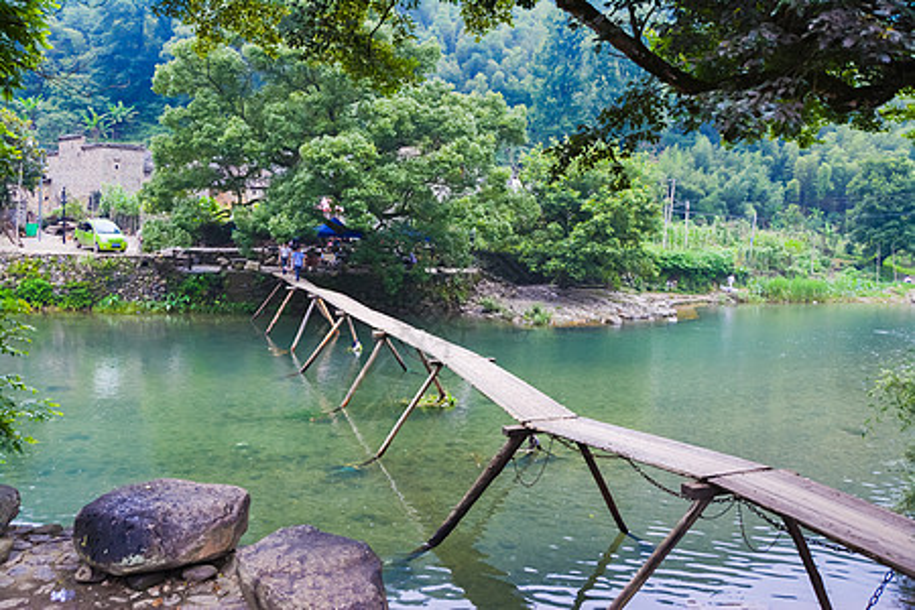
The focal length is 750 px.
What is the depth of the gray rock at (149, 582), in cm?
518.8
